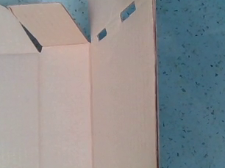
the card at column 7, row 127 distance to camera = 0.235 m
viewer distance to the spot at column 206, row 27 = 0.240 m
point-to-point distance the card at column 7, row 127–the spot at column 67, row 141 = 0.047 m
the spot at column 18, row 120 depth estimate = 0.235 m
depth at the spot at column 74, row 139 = 0.232 m
